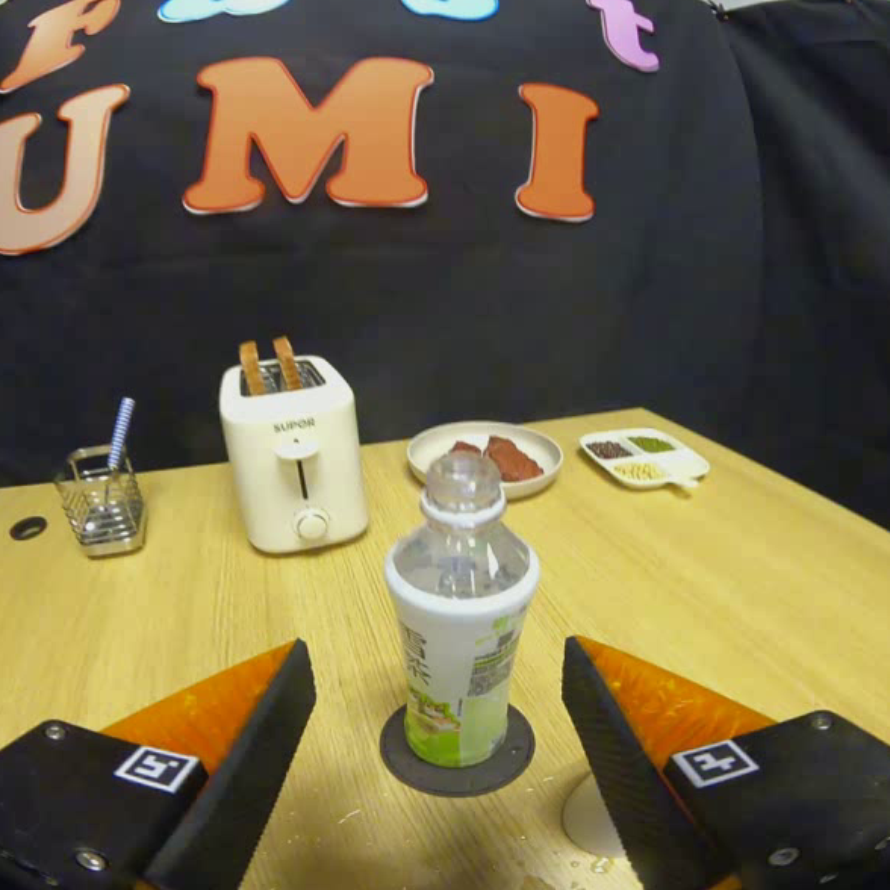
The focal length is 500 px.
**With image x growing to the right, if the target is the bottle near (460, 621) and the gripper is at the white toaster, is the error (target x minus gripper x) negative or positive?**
Positive

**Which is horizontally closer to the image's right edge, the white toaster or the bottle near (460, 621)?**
The bottle

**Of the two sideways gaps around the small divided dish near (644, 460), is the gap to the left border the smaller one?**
No

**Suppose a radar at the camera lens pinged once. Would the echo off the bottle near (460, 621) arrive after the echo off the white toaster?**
No

